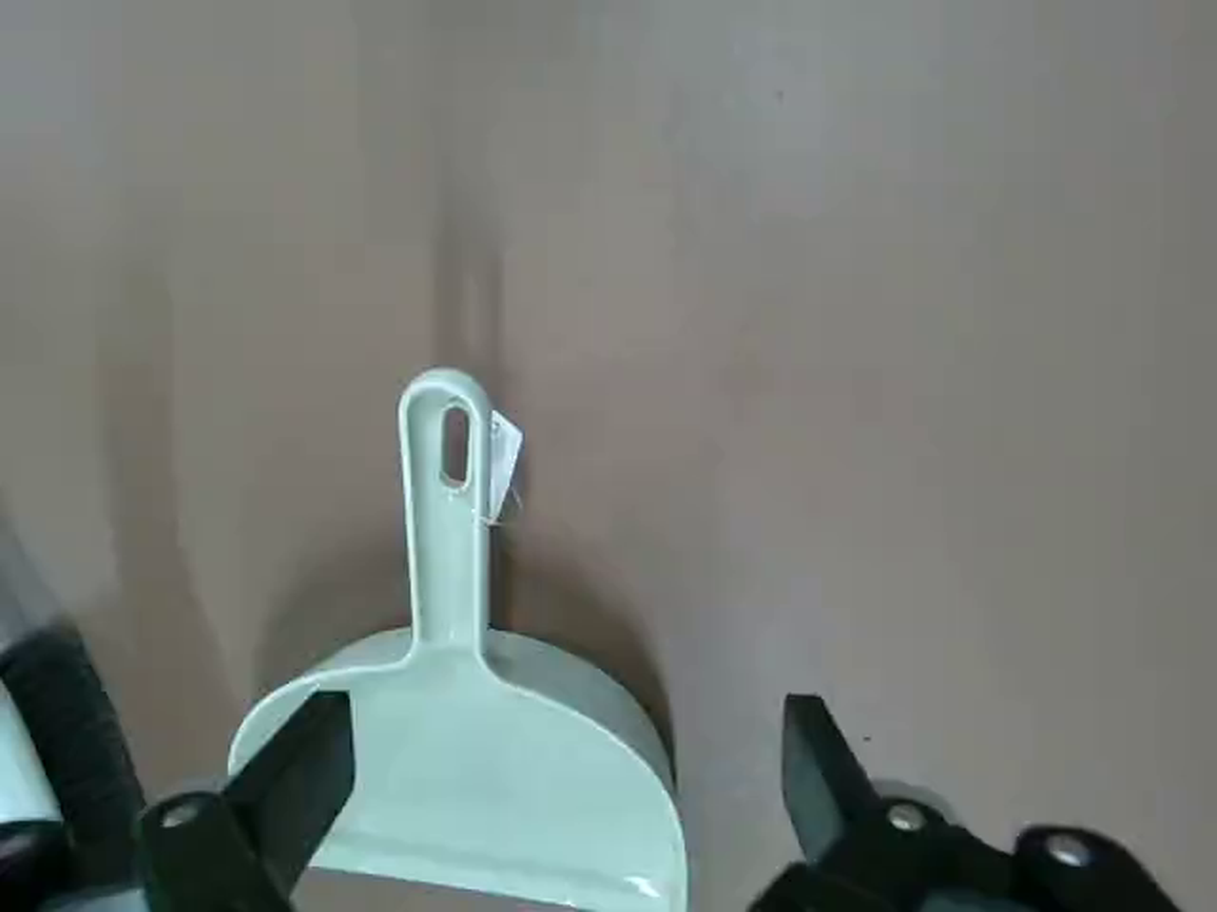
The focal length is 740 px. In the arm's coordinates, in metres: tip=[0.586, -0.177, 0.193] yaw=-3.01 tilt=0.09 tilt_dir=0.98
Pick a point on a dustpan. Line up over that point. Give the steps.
Dustpan: at (514, 774)
Going straight down, the gripper lands at: (626, 493)
Gap right in the picture ≈ -0.057 m
Gap up in the picture ≈ -0.150 m
Picture right, in the arm's axes = (cos(yaw), sin(yaw)) = (cos(-3.01), sin(-3.01)) = (-0.991, -0.131)
Picture up, in the arm's axes = (-sin(yaw), cos(yaw)) = (0.131, -0.991)
Move = gap right × picture right + gap up × picture up = -0.057 × (-0.991, -0.131) + (-0.150) × (0.131, -0.991) = (0.037, 0.156) m
Target = tip + move = (0.586, -0.177) + (0.037, 0.156) = (0.623, -0.021) m
Distance to move = √(0.037² + 0.156²) = 0.160 m
Lined up before the move (within 0.02 m)? 0.160 ≥ 0.02, so no
